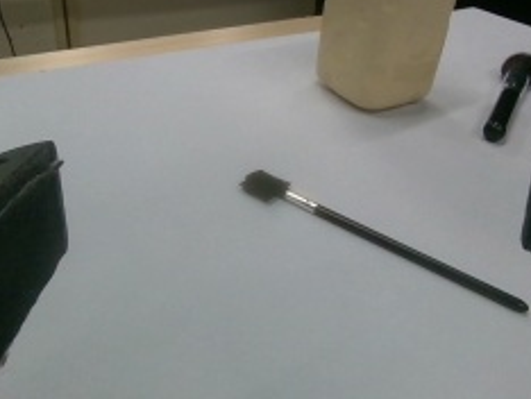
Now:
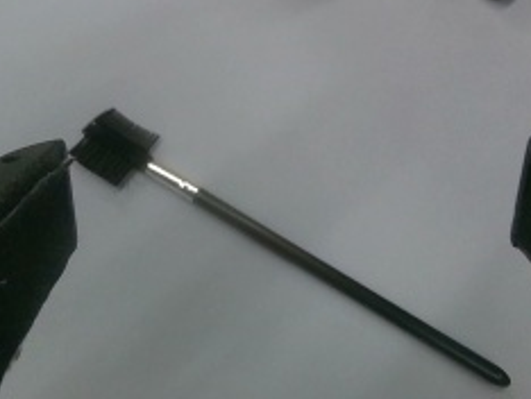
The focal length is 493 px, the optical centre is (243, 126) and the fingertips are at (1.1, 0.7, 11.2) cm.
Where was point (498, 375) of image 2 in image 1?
[519, 304]
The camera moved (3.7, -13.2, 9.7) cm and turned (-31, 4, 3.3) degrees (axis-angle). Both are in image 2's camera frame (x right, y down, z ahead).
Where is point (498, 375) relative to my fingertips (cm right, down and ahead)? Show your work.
Match in image 1: (519, 304)
Lens distortion: small
Without the rotation = (519, 304) rotated by (31, -4, -3.3) degrees = (468, 13)
Shift in y = 13 - 375 = -362 px
Pixels from centre = 13 - 126 = -113 px
Depth = (focal length * move down - pixels from centre * move ahead) / shift = (493 * (-13.2) - (-113) * 9.7) / (-362) = (-6507.6 - (-1096.1)) / (-362) = -5411.5 / (-362) = 14.9 cm
Right of the camera = (x - centre x) * depth / focal length = (498 - 243) * 14.9 / 493 = 7.7 cm
Down from the camera = (y - centre y) * depth / focal length = (375 - 126) * 14.9 / 493 = 7.5 cm
Offset = (right, down, depth) - fingertips = (7.7, 7.5, 14.9) - (1.1, 0.7, 11.2) = (6.6, 6.8, 3.7) cm
If I closed now, would that point be between the fingertips? no
